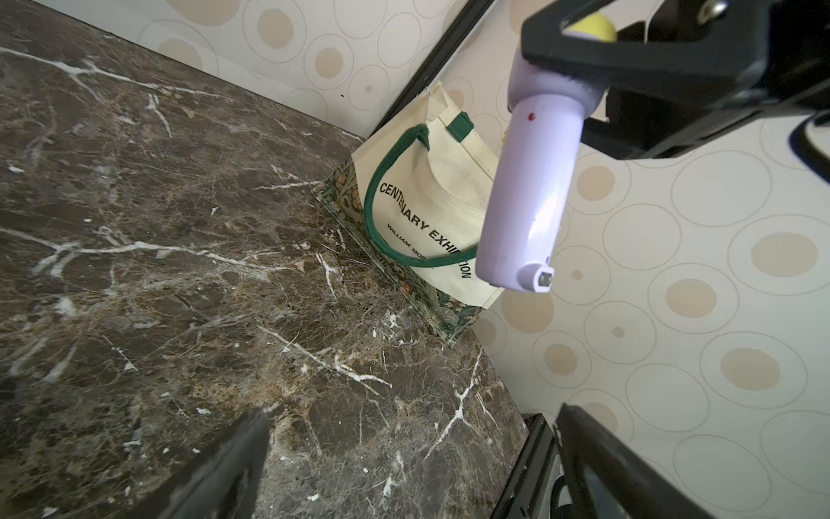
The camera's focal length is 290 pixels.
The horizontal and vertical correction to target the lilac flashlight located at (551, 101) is 6 cm to the right and 9 cm up.
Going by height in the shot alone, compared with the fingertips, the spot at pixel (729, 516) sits lower.
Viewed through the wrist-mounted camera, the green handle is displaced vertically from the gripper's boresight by 6 cm up.
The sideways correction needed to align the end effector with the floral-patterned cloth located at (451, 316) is 7 cm to the right.
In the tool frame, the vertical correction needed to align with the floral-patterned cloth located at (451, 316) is 20 cm down.
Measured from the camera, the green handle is 32 cm away.
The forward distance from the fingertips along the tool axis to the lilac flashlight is 8 cm.
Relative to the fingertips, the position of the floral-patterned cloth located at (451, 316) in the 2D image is higher.
